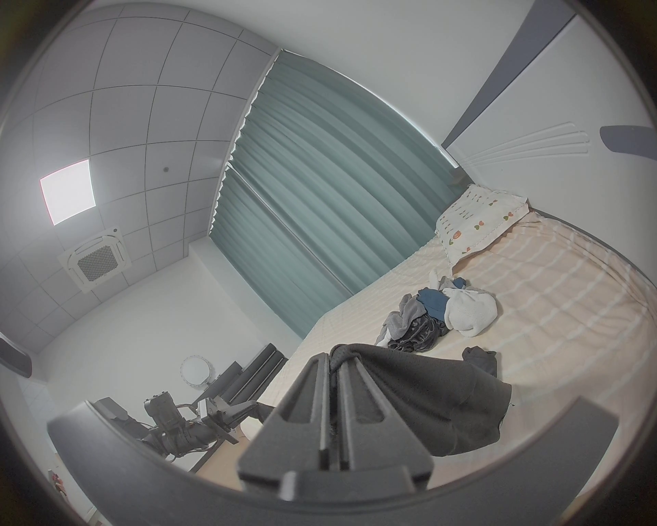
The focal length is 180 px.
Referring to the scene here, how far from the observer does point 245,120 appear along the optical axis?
1.781 m

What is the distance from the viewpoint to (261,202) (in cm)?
223.5

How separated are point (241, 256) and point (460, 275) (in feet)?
10.186

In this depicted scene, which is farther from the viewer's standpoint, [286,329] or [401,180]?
[286,329]

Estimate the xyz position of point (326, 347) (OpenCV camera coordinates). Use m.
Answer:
(-0.009, 0.579, 1.160)

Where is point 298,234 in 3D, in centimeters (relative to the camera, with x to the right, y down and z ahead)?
(-36.2, -35.4, 218.8)

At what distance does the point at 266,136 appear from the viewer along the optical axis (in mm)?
1772

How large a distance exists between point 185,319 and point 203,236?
162.7 cm

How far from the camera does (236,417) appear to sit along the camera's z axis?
0.239m

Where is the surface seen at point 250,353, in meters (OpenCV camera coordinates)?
(-1.388, 1.609, 2.821)

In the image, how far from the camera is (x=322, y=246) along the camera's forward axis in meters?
2.106

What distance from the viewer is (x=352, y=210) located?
1762mm

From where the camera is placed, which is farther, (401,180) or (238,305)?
(238,305)

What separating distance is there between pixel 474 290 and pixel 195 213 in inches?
135.36

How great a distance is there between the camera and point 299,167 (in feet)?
5.869

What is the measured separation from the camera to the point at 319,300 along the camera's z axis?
252.7cm

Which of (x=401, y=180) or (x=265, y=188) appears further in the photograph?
(x=265, y=188)

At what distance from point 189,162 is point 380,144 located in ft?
7.329

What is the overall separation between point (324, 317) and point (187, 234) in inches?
110.18

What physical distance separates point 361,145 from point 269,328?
9.929ft

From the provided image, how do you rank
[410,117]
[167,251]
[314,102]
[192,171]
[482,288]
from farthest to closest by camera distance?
[167,251] → [192,171] → [314,102] → [410,117] → [482,288]

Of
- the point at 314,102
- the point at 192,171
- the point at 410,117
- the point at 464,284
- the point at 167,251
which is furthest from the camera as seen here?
the point at 167,251

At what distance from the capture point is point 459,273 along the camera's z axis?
626 mm
